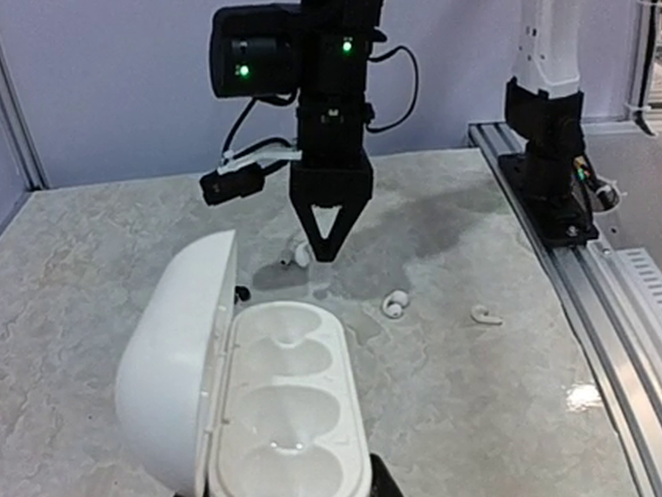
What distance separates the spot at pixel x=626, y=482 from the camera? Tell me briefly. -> Depth: 32.9 centimeters.
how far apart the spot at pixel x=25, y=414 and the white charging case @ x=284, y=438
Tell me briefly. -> roughly 45.4 centimeters
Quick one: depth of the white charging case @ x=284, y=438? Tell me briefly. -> About 8.1 centimeters.
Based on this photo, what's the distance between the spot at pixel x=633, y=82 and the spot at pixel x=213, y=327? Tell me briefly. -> My estimate is 87.8 centimeters.
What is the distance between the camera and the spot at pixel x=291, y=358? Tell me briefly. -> The camera is 9.6 centimeters from the spot at pixel x=291, y=358.
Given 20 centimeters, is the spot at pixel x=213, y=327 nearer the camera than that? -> Yes
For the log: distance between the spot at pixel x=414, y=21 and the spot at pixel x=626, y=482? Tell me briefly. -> It's about 62.3 centimeters.
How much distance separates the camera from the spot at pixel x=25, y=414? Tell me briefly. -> About 42.1 centimeters.
